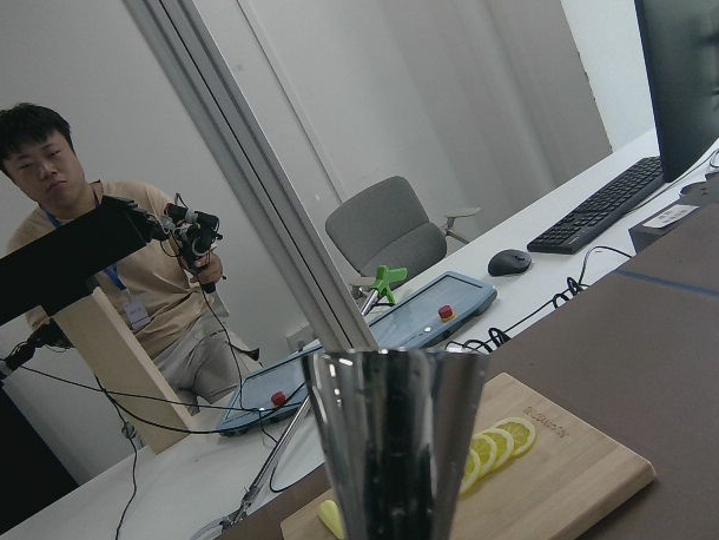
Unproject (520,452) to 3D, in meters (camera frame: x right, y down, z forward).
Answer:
(0.162, 0.184, 0.553)

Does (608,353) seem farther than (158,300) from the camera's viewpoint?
No

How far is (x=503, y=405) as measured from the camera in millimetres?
636

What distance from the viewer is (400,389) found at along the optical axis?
119 mm

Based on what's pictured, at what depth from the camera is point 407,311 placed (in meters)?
1.237

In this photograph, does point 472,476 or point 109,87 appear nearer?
point 472,476

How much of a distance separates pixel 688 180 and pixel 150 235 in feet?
3.899

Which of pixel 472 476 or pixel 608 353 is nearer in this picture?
pixel 472 476

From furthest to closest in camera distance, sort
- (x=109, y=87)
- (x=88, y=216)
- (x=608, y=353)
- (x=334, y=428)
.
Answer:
(x=109, y=87), (x=88, y=216), (x=608, y=353), (x=334, y=428)

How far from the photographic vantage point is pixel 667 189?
4.035ft

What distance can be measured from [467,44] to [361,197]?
37.85 inches

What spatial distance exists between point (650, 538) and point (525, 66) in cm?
233.6

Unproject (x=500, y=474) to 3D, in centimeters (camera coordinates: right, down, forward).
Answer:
(14.0, 20.4, 54.4)

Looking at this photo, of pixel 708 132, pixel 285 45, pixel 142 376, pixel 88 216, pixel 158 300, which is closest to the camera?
pixel 708 132

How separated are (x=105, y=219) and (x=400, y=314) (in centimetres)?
66.8

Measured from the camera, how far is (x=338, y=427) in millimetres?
122

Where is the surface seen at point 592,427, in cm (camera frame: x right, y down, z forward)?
(23.1, 15.6, 54.3)

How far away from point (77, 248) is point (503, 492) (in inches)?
38.94

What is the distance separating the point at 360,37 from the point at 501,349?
2.202 m

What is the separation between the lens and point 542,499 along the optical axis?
49.3cm

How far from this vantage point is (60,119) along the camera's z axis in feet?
4.758

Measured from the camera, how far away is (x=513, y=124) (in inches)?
101.74

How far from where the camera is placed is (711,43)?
951 millimetres
